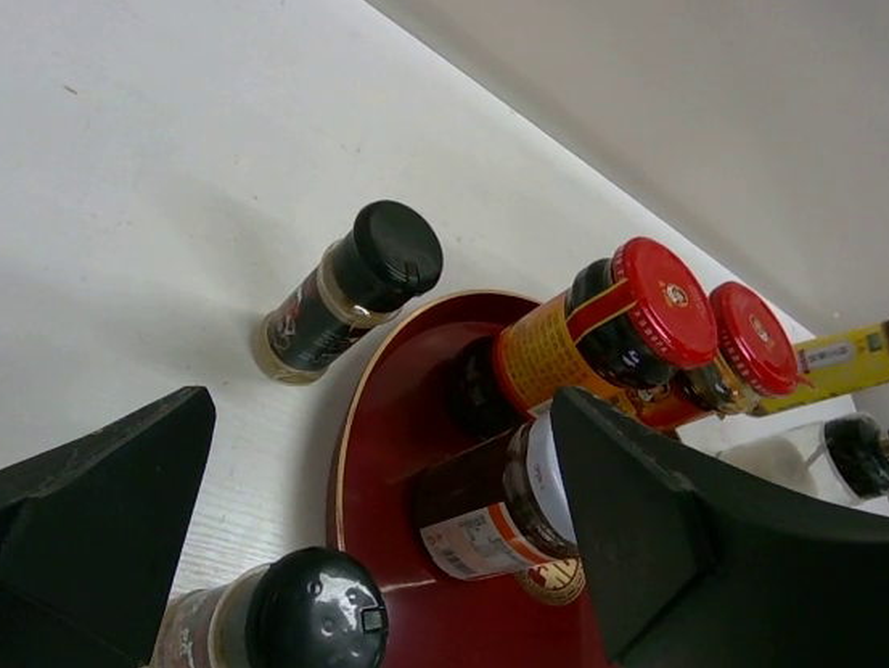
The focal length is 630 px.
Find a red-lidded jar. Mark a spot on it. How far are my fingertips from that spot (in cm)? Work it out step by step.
Where the fingertips would meet: pixel (379, 401), depth: about 14.9 cm
Red-lidded jar: pixel (753, 369), depth: about 30.5 cm
Forward = object depth - fingertip depth = 30.5 - 14.9 = 15.6 cm
Right of the fingertips: about 17.8 cm
Down from the fingertips: about 0.2 cm
Straight-line distance = sqrt(forward^2 + right^2 + down^2) = sqrt(15.6^2 + 17.8^2 + 0.2^2) = 23.7 cm
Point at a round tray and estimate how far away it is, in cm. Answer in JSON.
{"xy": [499, 643], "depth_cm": 31.3}
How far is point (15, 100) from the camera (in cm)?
29.3
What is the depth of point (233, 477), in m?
0.275
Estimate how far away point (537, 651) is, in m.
0.325
